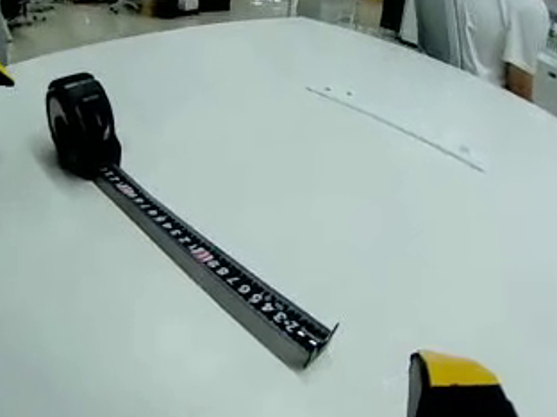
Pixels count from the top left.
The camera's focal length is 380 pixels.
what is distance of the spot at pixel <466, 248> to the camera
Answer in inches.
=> Approx. 12 in.
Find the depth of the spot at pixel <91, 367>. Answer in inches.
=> Approx. 7 in.
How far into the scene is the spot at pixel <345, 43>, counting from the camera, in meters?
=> Approx. 0.88 m.
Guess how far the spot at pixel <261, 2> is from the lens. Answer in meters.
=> Approx. 4.60 m.
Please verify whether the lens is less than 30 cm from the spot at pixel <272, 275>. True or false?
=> True.
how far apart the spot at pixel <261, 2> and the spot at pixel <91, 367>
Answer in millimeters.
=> Approx. 5276 mm.
